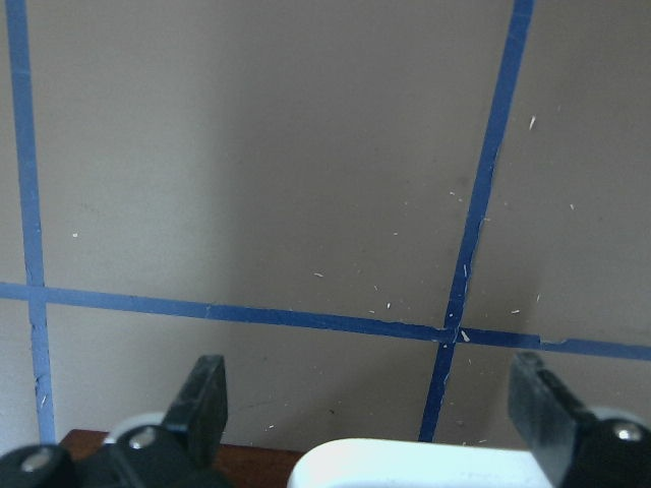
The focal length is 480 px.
The surface at [319, 340] sits 0.281 m from the camera.
In this image, the depth of the surface at [271, 129] is roughly 0.244 m.
The estimated depth of the surface at [159, 88] from the camera is 0.237 m.
Along the camera's viewing axis, the surface at [23, 21] is 0.227 m out.
The surface at [48, 197] appears at a camera distance of 0.254 m.
Relative to the camera, the surface at [211, 338] sits at a depth of 0.280 m.
Straight-line distance, the surface at [23, 21] to the surface at [319, 340]: 0.223 m.
